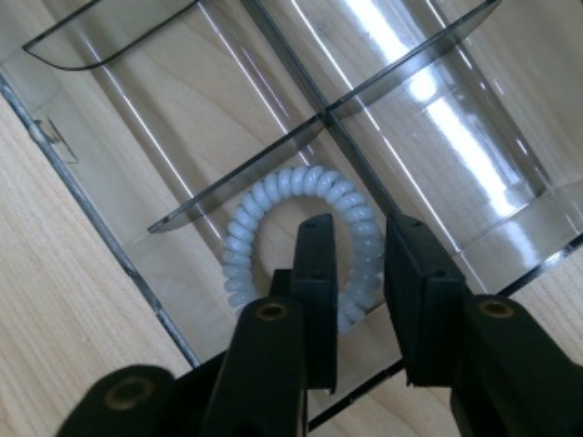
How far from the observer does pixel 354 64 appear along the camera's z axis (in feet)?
0.425

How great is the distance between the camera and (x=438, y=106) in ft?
0.423

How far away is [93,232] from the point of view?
13.8 cm

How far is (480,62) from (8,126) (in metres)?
0.158

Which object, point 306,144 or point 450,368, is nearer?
point 450,368

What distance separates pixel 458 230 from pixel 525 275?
0.150 ft

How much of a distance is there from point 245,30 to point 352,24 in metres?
0.035

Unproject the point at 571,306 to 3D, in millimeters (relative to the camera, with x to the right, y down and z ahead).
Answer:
(97, 31, 129)

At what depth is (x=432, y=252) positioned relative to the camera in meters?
0.077

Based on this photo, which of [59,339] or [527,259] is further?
[59,339]

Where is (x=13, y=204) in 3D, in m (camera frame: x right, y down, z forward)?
(-0.092, -0.005, 0.139)

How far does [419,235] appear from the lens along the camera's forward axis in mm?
84

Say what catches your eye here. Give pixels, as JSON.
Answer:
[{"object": "clear organiser", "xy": [523, 155]}]

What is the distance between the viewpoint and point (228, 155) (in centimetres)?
13.3

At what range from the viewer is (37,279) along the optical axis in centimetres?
13.9

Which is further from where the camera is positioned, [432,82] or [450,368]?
[432,82]

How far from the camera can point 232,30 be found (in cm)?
13.2

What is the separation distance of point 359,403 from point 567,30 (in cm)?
14.4
